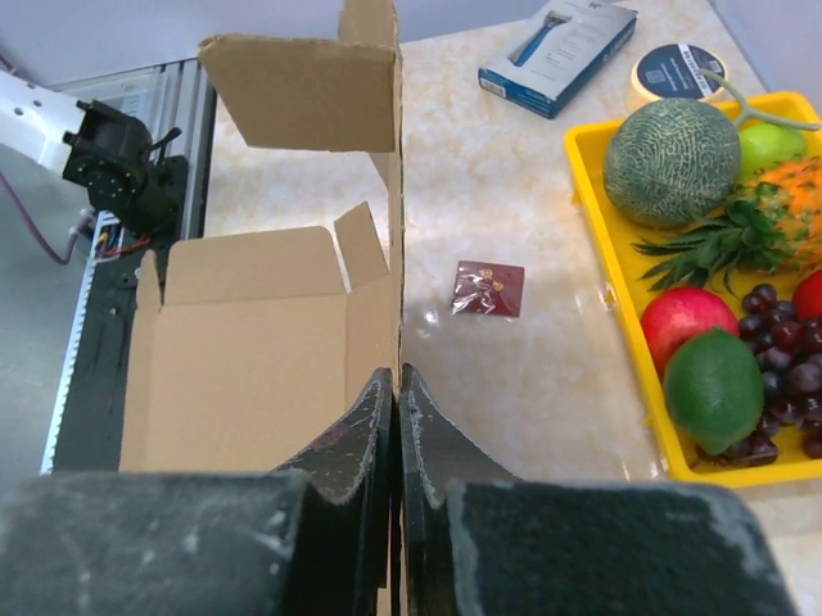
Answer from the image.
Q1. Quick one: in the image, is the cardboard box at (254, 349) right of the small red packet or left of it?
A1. left

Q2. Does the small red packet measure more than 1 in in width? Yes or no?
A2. yes

